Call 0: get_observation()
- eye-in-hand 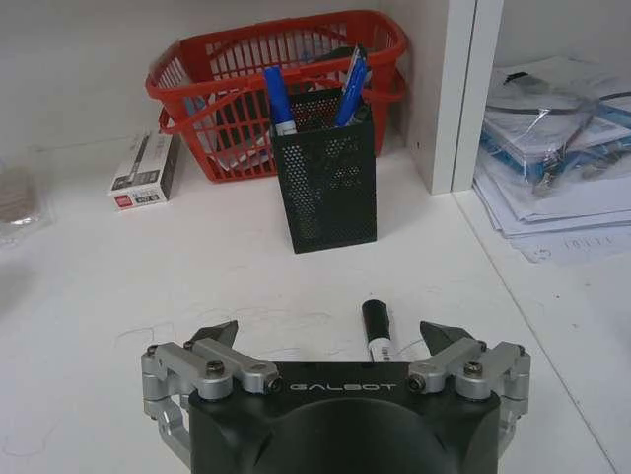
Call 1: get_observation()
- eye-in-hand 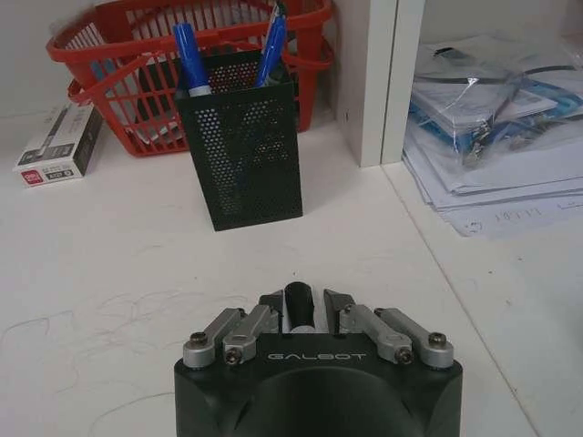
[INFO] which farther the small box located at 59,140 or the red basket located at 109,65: The small box.
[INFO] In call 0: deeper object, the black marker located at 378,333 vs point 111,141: Point 111,141.
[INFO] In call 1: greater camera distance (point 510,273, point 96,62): Point 96,62.
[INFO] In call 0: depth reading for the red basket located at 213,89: 33.6 cm.
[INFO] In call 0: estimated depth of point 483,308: 26.7 cm.
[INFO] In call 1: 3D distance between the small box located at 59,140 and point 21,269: 16.0 cm.
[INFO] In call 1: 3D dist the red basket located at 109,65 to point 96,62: 1.1 cm.
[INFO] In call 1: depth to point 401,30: 24.8 cm.
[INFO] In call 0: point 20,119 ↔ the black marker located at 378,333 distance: 57.0 cm.
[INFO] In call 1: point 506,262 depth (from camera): 23.5 cm.
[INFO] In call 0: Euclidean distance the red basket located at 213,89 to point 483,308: 28.1 cm.
